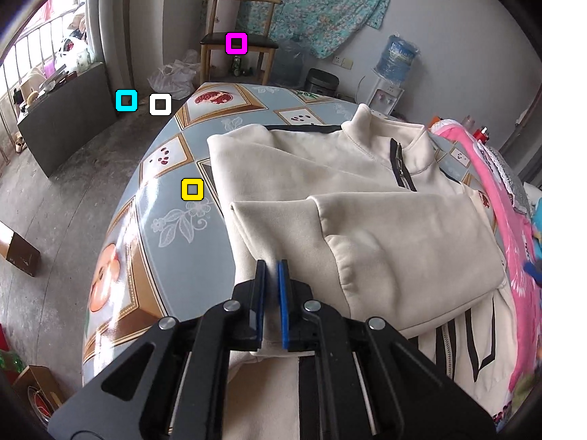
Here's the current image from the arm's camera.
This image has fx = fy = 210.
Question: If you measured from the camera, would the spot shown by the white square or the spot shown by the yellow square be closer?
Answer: the spot shown by the yellow square

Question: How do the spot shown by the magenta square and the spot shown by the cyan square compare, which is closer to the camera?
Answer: the spot shown by the magenta square

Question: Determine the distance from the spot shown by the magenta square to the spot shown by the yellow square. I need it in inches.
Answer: 40.6 in

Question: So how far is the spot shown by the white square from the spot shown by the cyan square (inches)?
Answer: 9.5 in

